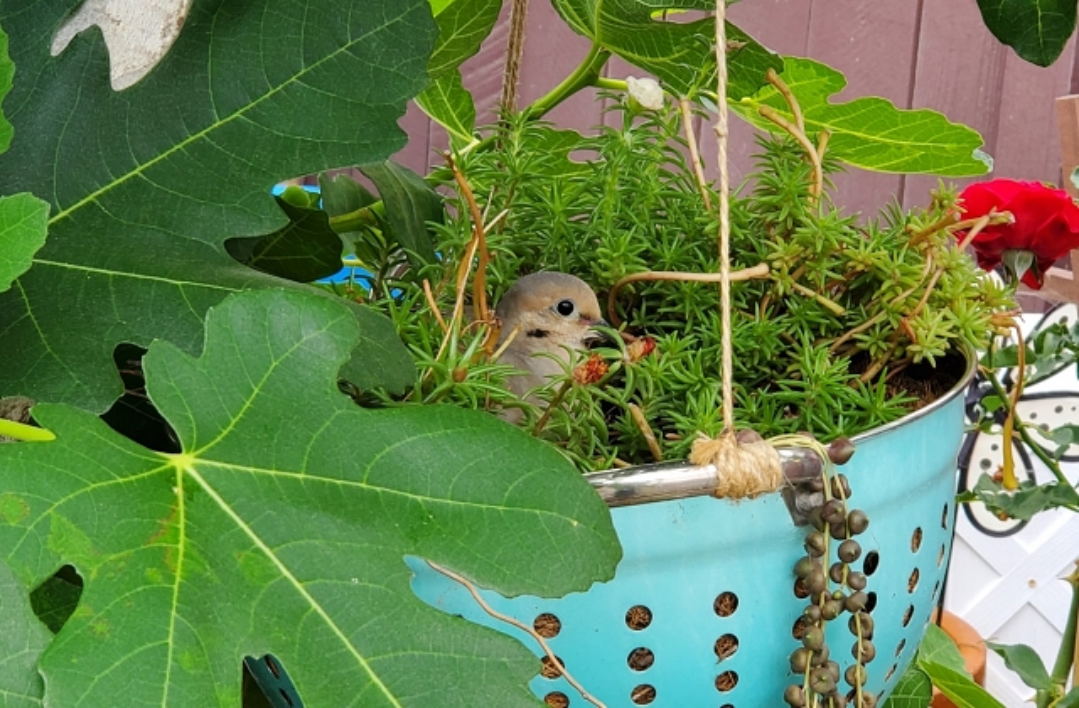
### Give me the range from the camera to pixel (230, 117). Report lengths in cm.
I'd say 65.9 cm.

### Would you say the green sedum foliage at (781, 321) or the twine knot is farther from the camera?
I think the green sedum foliage.

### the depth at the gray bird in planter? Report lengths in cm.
I'd estimate 78.9 cm.

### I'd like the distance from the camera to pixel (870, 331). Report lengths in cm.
I'd estimate 77.4 cm.

